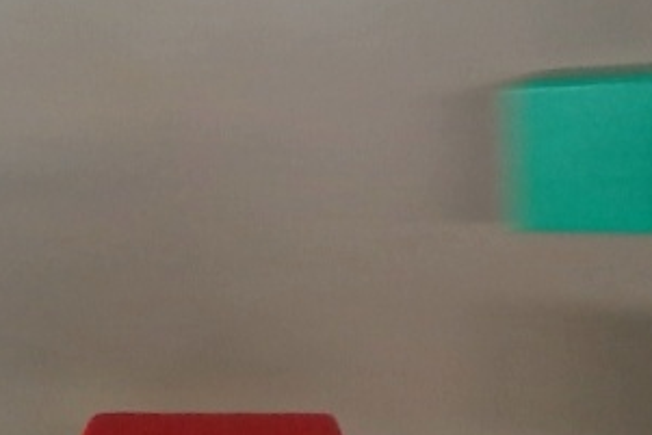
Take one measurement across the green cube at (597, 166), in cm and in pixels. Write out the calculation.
Actual size: about 5.0 cm
Edges: (597, 72), (597, 232)
Size in pixels = 232 - 72 = 160 px
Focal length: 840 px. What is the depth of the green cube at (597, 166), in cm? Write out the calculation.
Distance from the camera = focal length * actual size / size in pixels = 840 * 5.0 / 160 = 26.2 cm
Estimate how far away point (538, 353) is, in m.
0.337
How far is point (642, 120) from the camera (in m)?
0.254
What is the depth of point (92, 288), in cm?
43.3
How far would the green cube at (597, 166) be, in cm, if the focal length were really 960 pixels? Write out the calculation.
Distance from the camera = focal length * actual size / size in pixels = 960 * 5.0 / 160 = 30.0 cm
